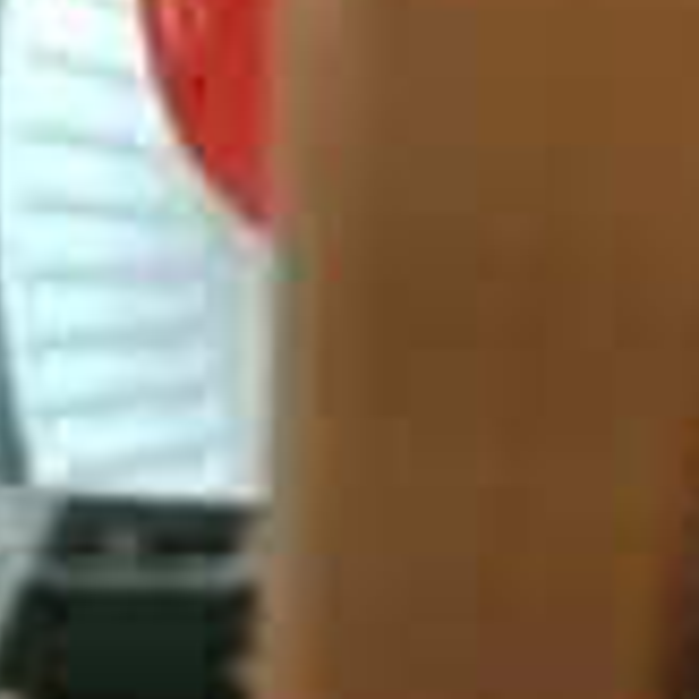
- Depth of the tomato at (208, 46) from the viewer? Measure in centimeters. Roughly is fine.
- Looks like 14 centimeters.
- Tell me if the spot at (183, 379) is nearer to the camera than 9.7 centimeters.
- no
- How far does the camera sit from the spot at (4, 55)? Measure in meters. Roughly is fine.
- Roughly 0.17 meters from the viewpoint.
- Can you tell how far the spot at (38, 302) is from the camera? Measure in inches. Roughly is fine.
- 7 inches, roughly.
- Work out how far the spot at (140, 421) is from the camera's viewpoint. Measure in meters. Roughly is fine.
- Somewhere near 0.17 meters.
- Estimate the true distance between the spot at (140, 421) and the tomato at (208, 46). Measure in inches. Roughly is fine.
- It's about 2 inches.
